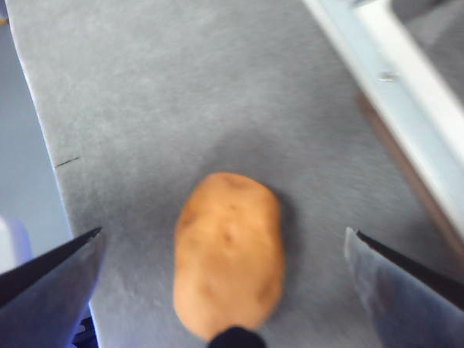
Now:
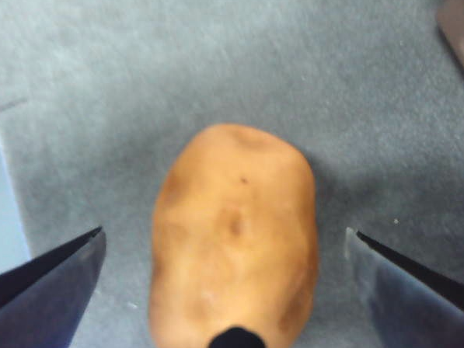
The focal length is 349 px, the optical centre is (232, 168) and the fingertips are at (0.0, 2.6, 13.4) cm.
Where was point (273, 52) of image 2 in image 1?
[252, 123]
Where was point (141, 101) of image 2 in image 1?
[162, 157]
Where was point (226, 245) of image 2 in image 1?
[223, 249]
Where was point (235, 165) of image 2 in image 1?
[227, 198]
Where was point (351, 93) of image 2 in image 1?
[305, 149]
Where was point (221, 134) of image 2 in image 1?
[218, 179]
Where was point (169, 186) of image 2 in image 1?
[185, 212]
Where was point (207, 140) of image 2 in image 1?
[209, 182]
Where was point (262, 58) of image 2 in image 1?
[245, 127]
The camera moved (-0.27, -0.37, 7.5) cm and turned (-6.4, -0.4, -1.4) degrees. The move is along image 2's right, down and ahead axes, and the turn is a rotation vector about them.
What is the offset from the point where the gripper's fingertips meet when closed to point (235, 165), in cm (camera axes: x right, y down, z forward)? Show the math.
Same point in image 1: (227, 198)
Lens distortion: small
Corrected for the turn = (227, 198) rotated by (6.4, 0.4, 1.4) degrees = (229, 159)
Parallax in x = 229 - 235 = -6 px, too small to triangulate
Depth ≈ 11.5 cm
Right of the camera = (x - centre x) · depth / focal length = (235 - 232) · 11.5 / 349 = 0.1 cm
Down from the camera = (y - centre y) · depth / focal length = (165 - 168) · 11.5 / 349 = -0.1 cm
Offset = (right, down, depth) - fingertips = (0.1, -0.1, 11.5) - (0.0, 2.6, 13.4) = (0.1, -2.7, -1.9) cm
Is that point where the fingertips would close? no
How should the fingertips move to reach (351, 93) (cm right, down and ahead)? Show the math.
Same point in image 1: (305, 149)
Lens distortion: small
Corrected for the turn = (305, 149) rotated by (6.4, 0.4, 1.4) degrees = (309, 111)
Parallax in x = 309 - 351 = -42 px
Pixels from centre = 309 - 232 = 77 px
Depth = (focal length · move right - pixels from centre · move ahead) / parallax = (349 · (-0.27) - 77 · 7.5) / (-42) = (-94.23 - 577.5) / (-42) = -671.73 / (-42) = 16.0 cm
Right of the camera = (x - centre x) · depth / focal length = (351 - 232) · 16.0 / 349 = 5.5 cm
Down from the camera = (y - centre y) · depth / focal length = (93 - 168) · 16.0 / 349 = -3.4 cm
Offset = (right, down, depth) - fingertips = (5.5, -3.4, 16.0) - (0.0, 2.6, 13.4) = (5.5, -6.0, 2.6) cm
Is that point where the fingertips would close? no
